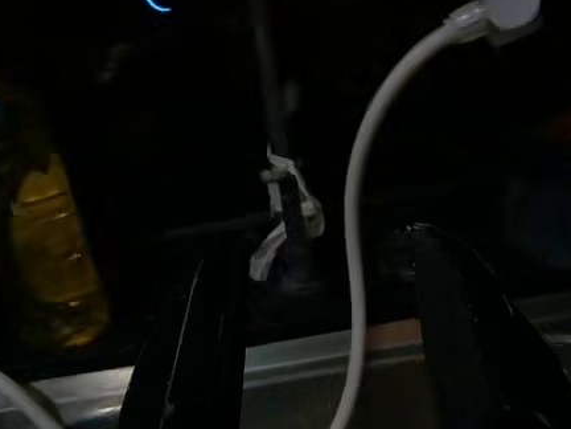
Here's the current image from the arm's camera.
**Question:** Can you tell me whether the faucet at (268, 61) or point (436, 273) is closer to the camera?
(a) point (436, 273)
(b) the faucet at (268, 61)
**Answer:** (a)

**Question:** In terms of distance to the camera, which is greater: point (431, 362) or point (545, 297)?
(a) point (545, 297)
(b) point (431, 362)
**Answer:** (a)

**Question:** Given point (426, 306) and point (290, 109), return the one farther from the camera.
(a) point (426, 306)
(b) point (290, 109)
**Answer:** (b)

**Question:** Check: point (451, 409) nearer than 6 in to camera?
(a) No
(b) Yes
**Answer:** (b)

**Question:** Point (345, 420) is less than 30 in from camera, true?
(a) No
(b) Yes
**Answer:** (b)

